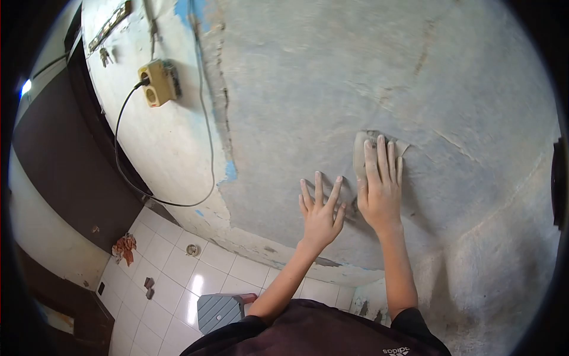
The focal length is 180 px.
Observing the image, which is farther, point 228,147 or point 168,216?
point 168,216

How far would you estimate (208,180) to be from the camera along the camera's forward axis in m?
0.59

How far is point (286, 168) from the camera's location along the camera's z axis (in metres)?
0.44

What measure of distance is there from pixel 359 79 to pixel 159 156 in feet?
2.41

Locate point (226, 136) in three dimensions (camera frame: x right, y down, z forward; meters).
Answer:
(-0.148, -0.114, 0.410)

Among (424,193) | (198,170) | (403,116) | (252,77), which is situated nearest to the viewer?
(403,116)

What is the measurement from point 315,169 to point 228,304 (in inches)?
34.33

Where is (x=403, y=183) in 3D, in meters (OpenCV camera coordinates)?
(0.258, -0.001, 0.349)

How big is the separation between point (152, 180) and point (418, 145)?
47.06 inches

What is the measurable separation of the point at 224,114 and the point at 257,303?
1.402ft

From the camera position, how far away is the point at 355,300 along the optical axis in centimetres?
114.0

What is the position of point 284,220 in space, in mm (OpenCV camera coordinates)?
(-12, 129, 640)

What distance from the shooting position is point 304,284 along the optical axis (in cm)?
128.9

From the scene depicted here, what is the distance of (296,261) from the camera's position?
0.38m

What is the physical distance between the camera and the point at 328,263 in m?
0.89

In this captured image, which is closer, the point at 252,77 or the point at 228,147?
the point at 252,77

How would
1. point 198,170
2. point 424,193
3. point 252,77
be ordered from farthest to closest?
point 198,170 > point 424,193 > point 252,77

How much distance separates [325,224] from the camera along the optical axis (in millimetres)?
395

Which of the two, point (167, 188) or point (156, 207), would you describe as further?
point (156, 207)

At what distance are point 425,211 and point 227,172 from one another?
1.902 feet

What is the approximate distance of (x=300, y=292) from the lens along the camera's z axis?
1.26 metres

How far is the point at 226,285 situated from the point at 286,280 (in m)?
1.19

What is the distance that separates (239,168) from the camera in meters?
0.49
